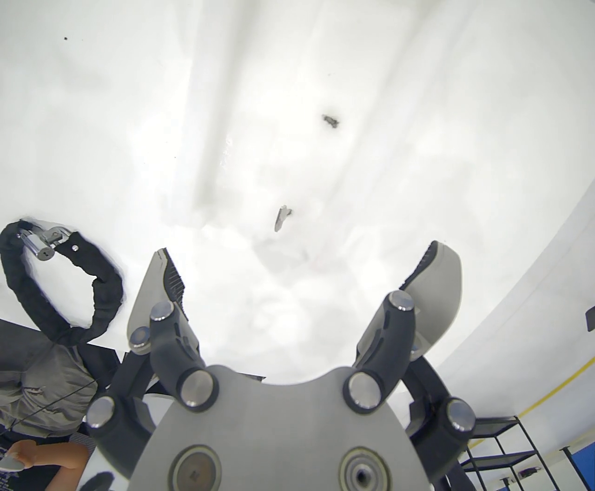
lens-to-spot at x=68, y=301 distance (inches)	13.4
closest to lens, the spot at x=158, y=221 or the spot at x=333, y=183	spot at x=333, y=183
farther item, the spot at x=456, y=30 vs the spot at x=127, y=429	spot at x=456, y=30
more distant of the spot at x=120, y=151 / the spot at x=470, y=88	spot at x=120, y=151
